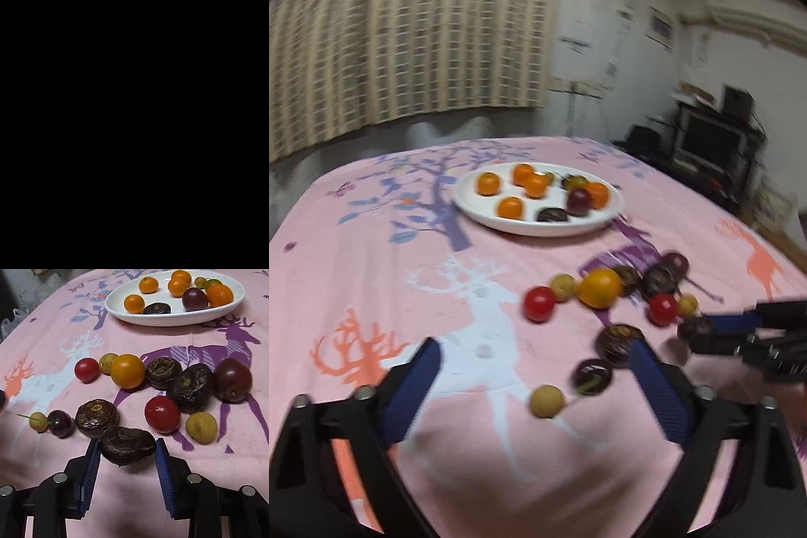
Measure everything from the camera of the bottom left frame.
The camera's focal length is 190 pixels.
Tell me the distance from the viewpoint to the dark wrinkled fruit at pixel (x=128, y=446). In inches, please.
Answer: ~4.7 inches.
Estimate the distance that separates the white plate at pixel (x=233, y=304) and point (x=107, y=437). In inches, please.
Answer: ~9.1 inches.
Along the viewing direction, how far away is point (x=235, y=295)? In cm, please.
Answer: ~24.3 centimeters.
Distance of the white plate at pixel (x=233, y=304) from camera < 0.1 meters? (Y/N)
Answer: N.
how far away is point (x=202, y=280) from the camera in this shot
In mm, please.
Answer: ~299 millimeters.
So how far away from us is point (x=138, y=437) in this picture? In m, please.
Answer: ~0.125 meters.
